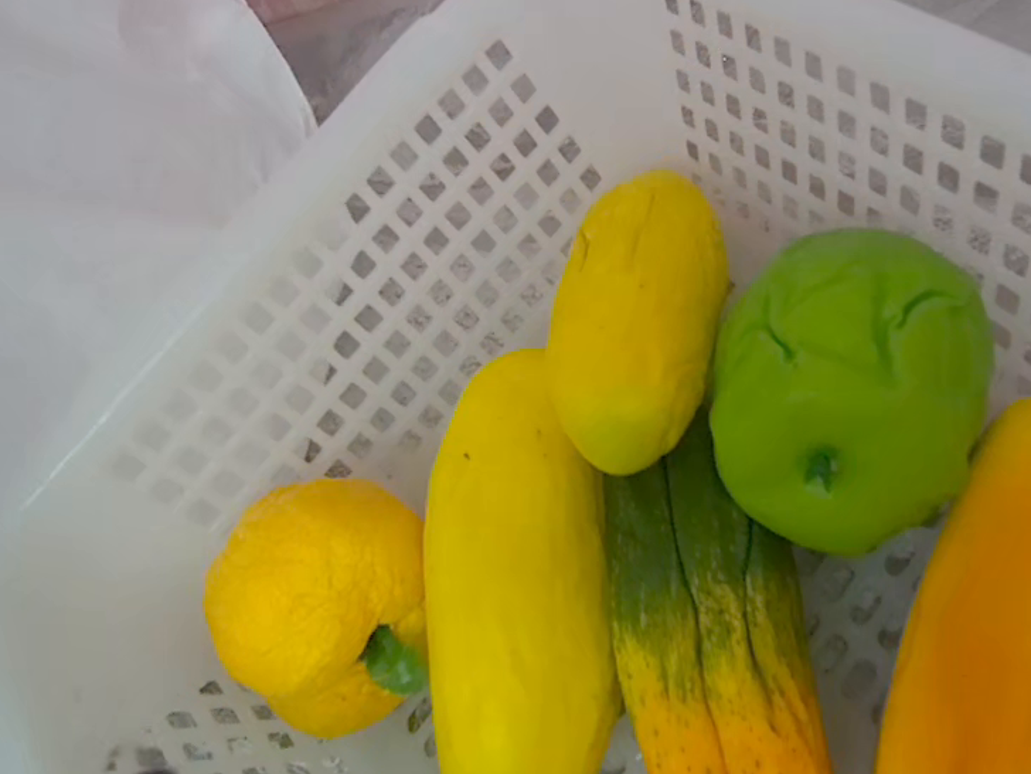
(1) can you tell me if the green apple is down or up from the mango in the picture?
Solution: up
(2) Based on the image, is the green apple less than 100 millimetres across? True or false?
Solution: true
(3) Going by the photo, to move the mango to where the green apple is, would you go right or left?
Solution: left
